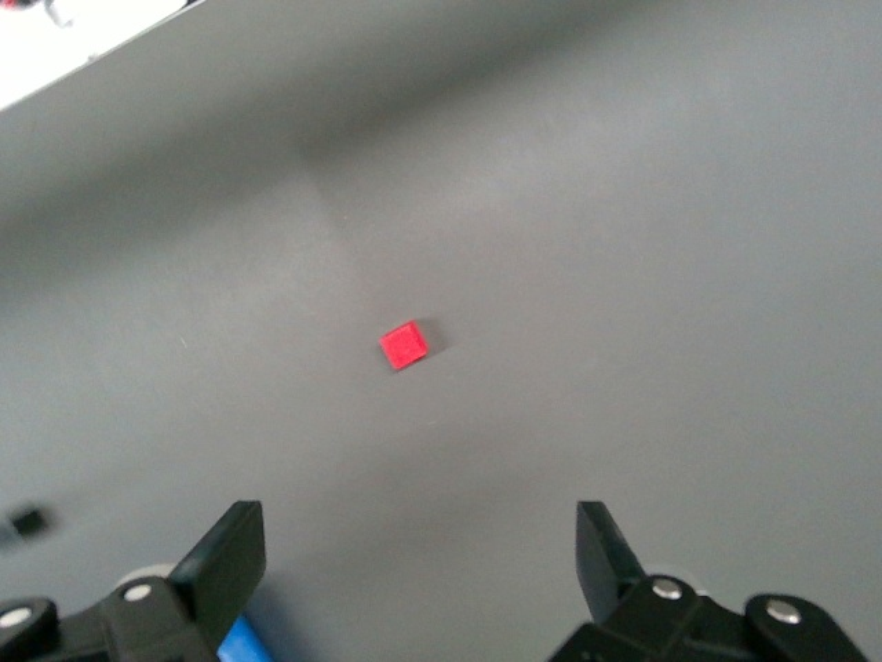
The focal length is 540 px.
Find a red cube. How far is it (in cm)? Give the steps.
Pixel: (405, 345)
Opposite edges: (386, 355), (422, 336)
Size in the image = sqrt((422 - 386)**2 + (355 - 336)**2) = 41 px
Actual size ~ 4.6 cm
Depth = focal length * actual size / size in the image = 540 * 4.6 / 41 = 60.6 cm
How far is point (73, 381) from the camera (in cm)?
61.3
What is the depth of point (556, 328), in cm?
58.1
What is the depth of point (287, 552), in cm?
62.6
